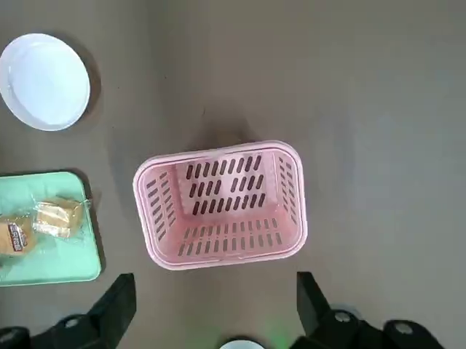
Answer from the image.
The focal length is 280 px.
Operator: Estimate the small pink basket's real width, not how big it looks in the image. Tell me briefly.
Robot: The small pink basket measures 275 mm across.
